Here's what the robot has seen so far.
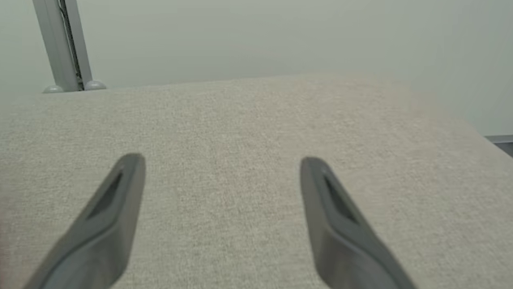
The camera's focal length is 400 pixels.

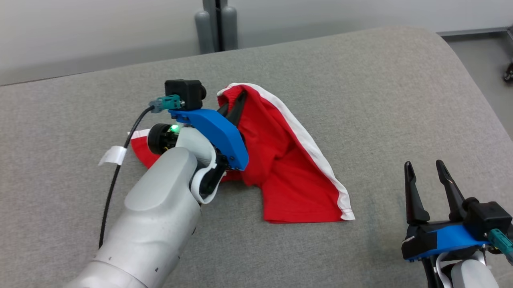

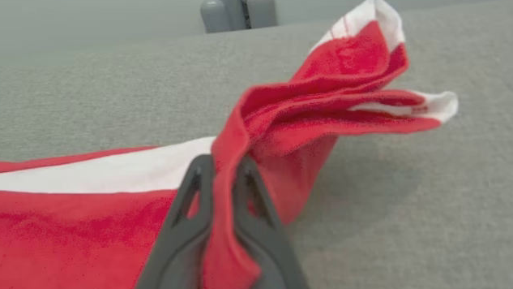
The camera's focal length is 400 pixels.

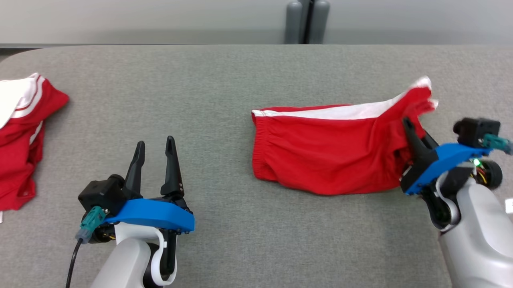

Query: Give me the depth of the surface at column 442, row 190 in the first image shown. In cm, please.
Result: 28.4
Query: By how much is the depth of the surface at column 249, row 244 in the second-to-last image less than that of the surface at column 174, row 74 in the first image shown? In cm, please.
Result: 64.2
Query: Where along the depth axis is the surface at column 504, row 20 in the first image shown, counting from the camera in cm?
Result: 75.7
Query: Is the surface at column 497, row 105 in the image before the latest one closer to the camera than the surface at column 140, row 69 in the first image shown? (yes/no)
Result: Yes.
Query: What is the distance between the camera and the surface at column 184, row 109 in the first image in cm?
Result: 36.7
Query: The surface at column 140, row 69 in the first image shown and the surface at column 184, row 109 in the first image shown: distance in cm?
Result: 37.7
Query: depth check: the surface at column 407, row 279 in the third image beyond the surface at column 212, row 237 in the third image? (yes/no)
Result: Yes.
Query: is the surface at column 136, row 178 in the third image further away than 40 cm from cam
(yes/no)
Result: No.
